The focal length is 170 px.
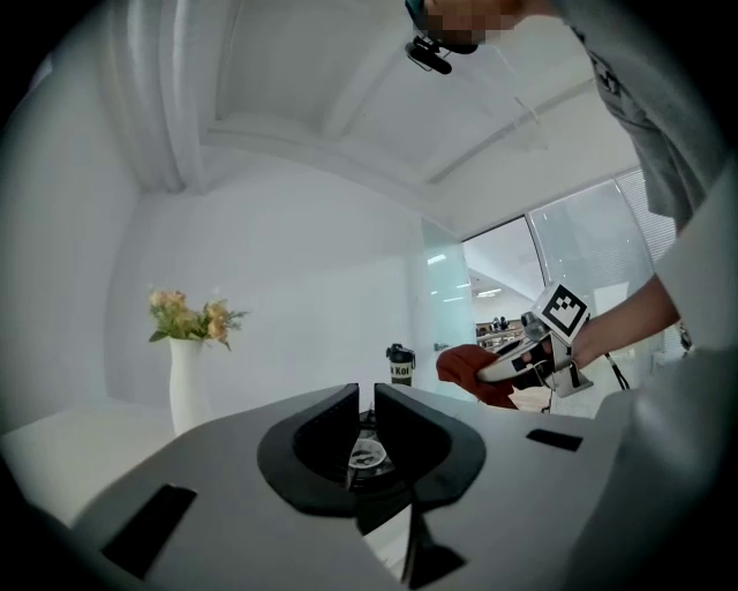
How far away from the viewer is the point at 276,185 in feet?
3.480

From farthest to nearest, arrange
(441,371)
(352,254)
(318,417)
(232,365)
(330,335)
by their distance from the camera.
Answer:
1. (352,254)
2. (330,335)
3. (232,365)
4. (441,371)
5. (318,417)

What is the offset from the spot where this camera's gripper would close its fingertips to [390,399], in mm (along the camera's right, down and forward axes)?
(5, 5, -19)

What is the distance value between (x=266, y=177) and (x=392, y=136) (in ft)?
4.781

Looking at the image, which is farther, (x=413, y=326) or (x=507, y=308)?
(x=507, y=308)

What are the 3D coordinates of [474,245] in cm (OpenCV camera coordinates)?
(150.1, -73.0, 216.9)

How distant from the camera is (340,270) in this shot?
1.186 metres

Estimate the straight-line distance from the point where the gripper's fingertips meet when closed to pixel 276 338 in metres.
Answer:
0.968

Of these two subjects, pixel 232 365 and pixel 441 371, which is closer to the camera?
pixel 441 371

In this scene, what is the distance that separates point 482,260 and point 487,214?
3.258 ft

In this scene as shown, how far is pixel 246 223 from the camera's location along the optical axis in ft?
3.021

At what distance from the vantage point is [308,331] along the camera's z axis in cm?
100.4

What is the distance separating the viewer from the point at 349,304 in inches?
46.24

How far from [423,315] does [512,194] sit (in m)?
1.638

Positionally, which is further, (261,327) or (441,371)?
(261,327)

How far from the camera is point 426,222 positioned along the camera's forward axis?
5.833ft

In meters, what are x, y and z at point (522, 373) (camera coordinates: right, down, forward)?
(0.218, 0.107, 0.185)

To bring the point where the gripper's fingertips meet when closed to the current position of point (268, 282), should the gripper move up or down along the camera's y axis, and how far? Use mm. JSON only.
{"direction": "up", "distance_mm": 142}

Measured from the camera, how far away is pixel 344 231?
1261 mm

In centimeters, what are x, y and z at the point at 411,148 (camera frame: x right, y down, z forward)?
(51.6, -176.3, 165.9)

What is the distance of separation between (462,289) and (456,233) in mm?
718

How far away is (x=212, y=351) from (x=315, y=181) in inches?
54.35

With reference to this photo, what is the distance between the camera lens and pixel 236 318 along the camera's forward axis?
341 mm

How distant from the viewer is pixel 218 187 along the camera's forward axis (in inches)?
33.34

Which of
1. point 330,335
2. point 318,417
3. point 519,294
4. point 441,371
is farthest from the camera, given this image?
point 519,294

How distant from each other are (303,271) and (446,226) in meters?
1.830

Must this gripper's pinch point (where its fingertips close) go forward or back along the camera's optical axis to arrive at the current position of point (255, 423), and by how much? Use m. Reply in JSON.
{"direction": "back", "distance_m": 0.055}
